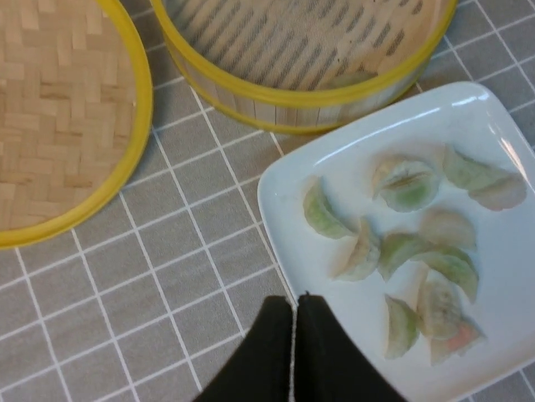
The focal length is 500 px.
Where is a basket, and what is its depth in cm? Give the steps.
Pixel: (296, 63)
Edges: (177, 67), (424, 67)
Size in pixels = 424 - 177 = 247 px
Real size: about 20.6 cm
Depth = focal length * real size / size in pixels = 500 * 20.6 / 247 = 41.7 cm
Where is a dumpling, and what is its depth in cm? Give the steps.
Pixel: (321, 219)
Edges: (308, 191), (336, 238)
Size in pixels = sqrt((336 - 308)^2 + (238 - 191)^2) = 55 px
Real size: about 4.5 cm
Depth = focal length * real size / size in pixels = 500 * 4.5 / 55 = 40.9 cm
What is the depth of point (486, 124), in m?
0.44
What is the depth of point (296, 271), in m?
0.41
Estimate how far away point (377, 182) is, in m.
0.41
